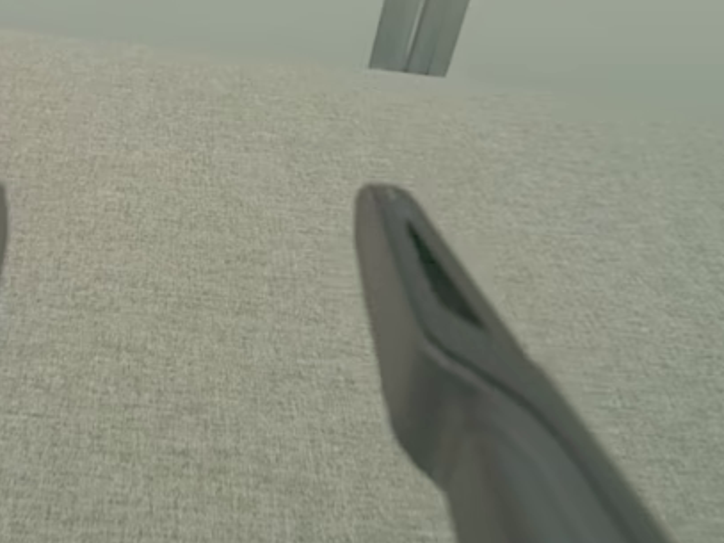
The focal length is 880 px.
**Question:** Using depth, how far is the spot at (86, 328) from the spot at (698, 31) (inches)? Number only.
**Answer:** 28.8

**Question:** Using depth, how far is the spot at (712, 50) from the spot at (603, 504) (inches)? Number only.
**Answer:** 34.1

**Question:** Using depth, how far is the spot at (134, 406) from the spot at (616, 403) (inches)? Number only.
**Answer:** 6.0

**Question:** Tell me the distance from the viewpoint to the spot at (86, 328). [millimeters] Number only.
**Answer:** 269

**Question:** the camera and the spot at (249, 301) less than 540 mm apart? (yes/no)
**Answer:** Yes.

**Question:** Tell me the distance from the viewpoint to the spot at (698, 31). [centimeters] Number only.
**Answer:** 84.5

